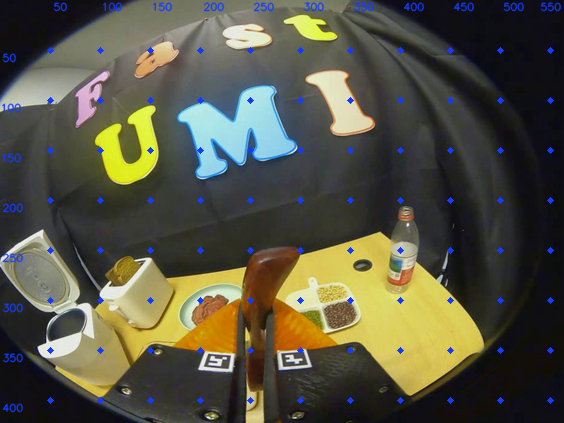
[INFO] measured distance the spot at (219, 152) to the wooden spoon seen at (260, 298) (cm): 57.3
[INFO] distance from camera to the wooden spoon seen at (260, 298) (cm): 10.0
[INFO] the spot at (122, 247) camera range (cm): 63.1
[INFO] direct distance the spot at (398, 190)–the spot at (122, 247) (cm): 115.2
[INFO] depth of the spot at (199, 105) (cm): 51.9
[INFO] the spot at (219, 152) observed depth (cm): 57.2
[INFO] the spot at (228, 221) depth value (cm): 63.5
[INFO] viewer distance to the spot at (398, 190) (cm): 61.3
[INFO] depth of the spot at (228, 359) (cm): 5.7
